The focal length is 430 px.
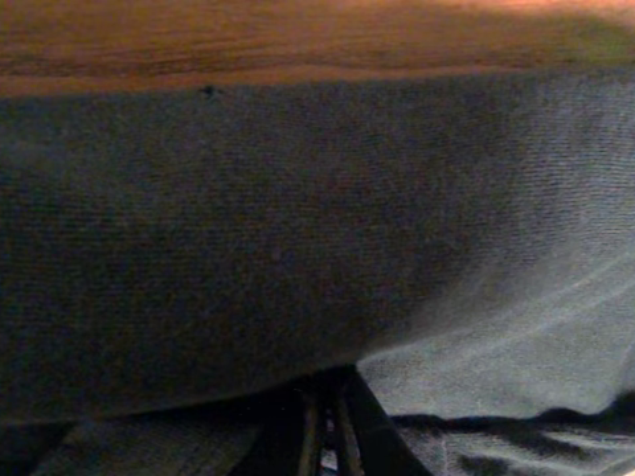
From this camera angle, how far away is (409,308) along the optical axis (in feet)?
0.270

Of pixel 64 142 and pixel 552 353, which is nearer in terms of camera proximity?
pixel 64 142

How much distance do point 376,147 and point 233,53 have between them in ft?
0.092

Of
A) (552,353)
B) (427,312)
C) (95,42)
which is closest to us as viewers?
(95,42)

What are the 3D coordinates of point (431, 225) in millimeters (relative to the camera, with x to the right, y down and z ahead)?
(21, -2, 78)

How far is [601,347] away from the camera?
112mm

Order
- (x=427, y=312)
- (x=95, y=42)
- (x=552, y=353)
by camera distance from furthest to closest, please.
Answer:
(x=552, y=353) → (x=427, y=312) → (x=95, y=42)

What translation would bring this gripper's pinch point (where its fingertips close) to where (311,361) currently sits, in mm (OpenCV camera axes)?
(-2, -10, -13)

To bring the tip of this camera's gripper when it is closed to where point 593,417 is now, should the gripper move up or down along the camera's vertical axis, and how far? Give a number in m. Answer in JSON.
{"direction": "down", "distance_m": 0.020}

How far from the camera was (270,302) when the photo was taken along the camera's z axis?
73mm

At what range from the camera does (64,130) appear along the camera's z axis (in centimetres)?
6.8

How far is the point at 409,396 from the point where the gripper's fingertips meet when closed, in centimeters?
2.4

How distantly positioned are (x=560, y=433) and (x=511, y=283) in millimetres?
66

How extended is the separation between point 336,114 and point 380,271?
29 millimetres

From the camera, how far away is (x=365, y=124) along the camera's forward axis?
0.075 meters

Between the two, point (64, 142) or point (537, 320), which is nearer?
point (64, 142)

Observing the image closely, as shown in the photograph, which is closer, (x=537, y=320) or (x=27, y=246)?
(x=27, y=246)

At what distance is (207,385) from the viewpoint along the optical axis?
3.09 inches

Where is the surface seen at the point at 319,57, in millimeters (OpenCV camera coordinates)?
(0, -31, 74)

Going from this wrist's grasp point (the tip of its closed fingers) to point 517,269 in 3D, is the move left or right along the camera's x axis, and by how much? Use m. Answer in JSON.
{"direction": "right", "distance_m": 0.039}

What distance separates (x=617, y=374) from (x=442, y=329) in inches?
2.76

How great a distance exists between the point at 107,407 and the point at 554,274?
0.090 m

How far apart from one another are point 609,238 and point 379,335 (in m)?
0.054

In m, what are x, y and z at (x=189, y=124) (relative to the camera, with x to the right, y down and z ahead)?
(-0.021, -0.018, 0.070)

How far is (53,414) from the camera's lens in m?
0.074

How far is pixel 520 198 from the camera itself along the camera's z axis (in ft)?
0.263

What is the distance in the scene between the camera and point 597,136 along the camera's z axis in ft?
0.267
